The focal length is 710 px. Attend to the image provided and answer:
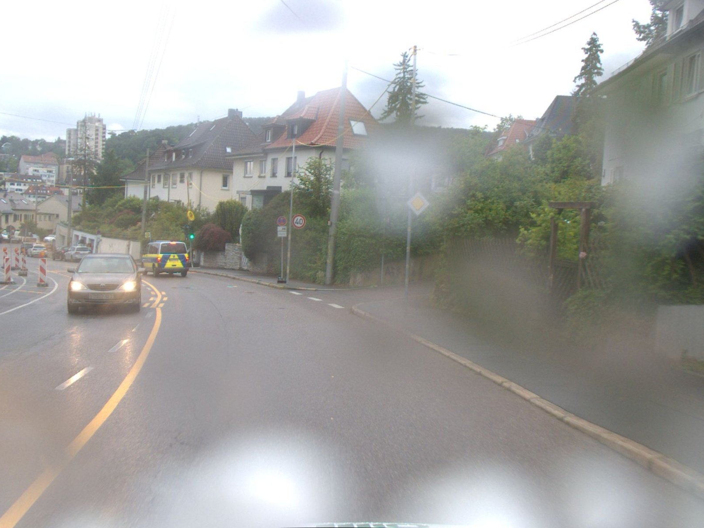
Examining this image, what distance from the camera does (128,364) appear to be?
9.76m

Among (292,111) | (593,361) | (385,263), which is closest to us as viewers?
(593,361)

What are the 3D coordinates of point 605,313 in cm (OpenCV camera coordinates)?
(413, 76, 1169)

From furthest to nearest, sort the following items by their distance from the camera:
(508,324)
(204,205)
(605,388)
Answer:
(204,205) → (508,324) → (605,388)

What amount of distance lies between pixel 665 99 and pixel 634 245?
14924 millimetres

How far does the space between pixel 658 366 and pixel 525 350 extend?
85.8 inches

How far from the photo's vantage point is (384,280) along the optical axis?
1179 inches

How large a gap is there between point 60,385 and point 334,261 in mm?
23437

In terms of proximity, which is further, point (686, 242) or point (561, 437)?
point (686, 242)

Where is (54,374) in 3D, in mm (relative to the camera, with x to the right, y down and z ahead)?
(-3798, 1341, 8982)

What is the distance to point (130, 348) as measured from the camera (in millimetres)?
11370

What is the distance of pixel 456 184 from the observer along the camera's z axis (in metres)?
23.1

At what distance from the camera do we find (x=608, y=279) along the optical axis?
12.2 m

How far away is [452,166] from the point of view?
21909mm

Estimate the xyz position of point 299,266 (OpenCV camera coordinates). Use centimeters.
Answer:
(-276, 12, 3718)

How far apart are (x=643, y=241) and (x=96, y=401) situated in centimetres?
781

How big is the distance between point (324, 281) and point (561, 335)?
19830 millimetres

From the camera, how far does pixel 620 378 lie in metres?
8.98

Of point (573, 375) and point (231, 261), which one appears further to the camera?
point (231, 261)

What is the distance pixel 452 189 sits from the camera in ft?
75.4

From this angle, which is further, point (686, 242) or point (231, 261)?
point (231, 261)

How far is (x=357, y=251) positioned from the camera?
29.3 metres

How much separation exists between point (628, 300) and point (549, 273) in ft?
11.0
